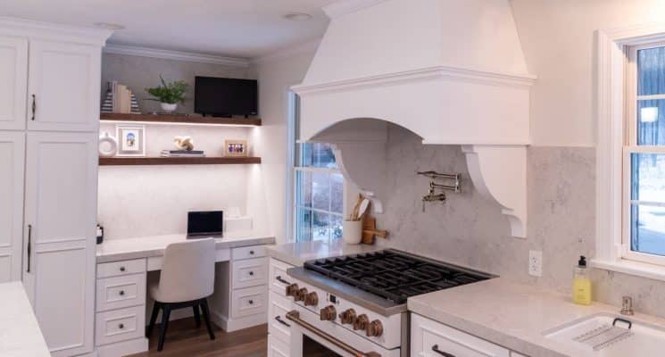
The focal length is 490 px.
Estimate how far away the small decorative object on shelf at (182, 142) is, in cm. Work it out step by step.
Endpoints: (174, 143), (193, 143)
True size ≈ 17.3 cm
Size in the image = 193 - 174 = 19 px
Depth = focal length × true size / size in the image = 490 × 17.3 / 19 = 446.2 cm
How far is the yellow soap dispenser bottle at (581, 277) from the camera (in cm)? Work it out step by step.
Endpoints: (582, 255), (581, 304)
True size ≈ 20.2 cm
Size in the image = √((582 - 581)² + (304 - 255)²) = 49 px
Depth = focal length × true size / size in the image = 490 × 20.2 / 49 = 202.0 cm
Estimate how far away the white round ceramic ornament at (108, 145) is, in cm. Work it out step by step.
Endpoints: (107, 131), (107, 156)
True size ≈ 20.6 cm
Size in the image = 156 - 131 = 25 px
Depth = focal length × true size / size in the image = 490 × 20.6 / 25 = 403.8 cm
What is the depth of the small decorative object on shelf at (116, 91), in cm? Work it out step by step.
Endpoints: (100, 106), (139, 106)
True size ≈ 32.0 cm
Size in the image = 139 - 100 = 39 px
Depth = focal length × true size / size in the image = 490 × 32.0 / 39 = 402.1 cm
